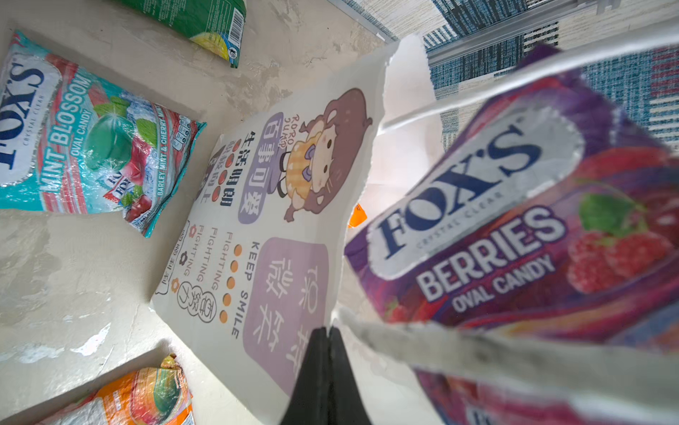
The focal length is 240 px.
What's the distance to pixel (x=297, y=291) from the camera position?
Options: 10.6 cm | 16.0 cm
10.6 cm
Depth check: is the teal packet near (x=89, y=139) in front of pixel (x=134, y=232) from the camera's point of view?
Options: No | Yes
Yes
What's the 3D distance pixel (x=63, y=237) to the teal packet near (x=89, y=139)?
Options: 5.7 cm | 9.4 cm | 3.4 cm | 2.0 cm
9.4 cm
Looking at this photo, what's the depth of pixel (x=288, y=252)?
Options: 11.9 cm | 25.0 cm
11.9 cm
